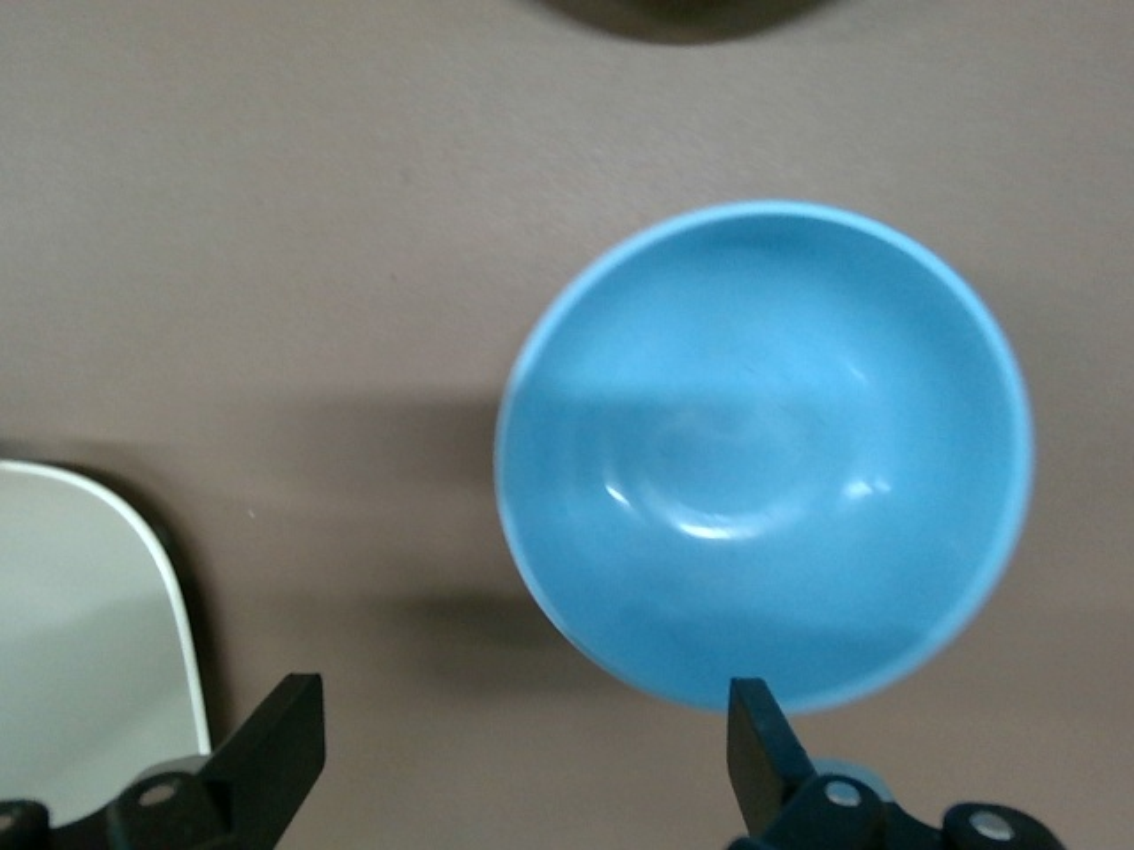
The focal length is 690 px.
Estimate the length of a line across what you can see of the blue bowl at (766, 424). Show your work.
Actual size ≈ 13.7 cm
Edge pixels: (495, 456), (1032, 456)
Size in the image = 1032 - 495 = 537 px
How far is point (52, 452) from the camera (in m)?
0.238
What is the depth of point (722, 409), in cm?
22.0
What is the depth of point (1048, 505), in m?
0.225
